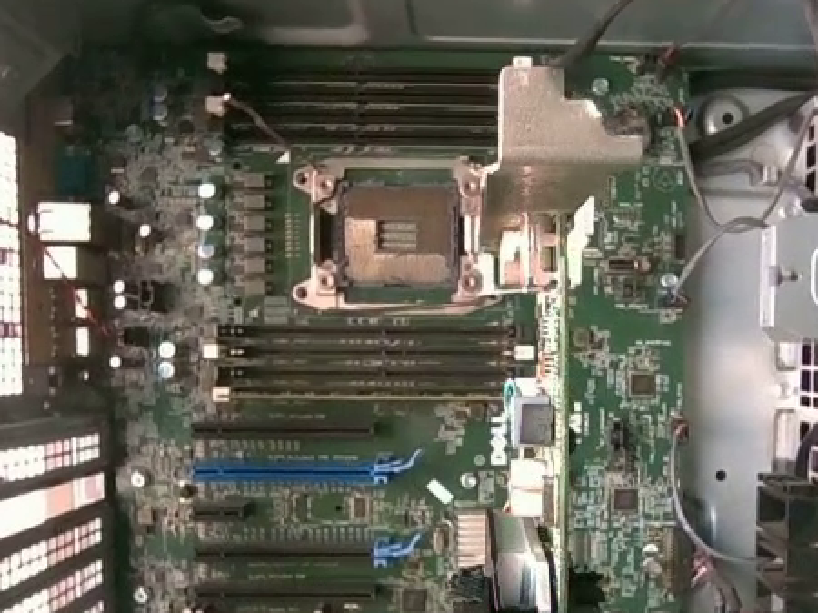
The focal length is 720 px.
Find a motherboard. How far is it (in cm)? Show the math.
Location: (344, 390)
Opposite edges: (111, 382), (680, 368)
Size in pixels = sqrt((680 - 111)^2 + (382 - 368)^2) = 569 px
True size ≈ 28.2 cm
Distance = focal length * true size / size in pixels = 720 * 28.2 / 569 = 35.7 cm
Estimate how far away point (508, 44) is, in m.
0.341
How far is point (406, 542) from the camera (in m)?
0.359
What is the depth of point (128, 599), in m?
0.358
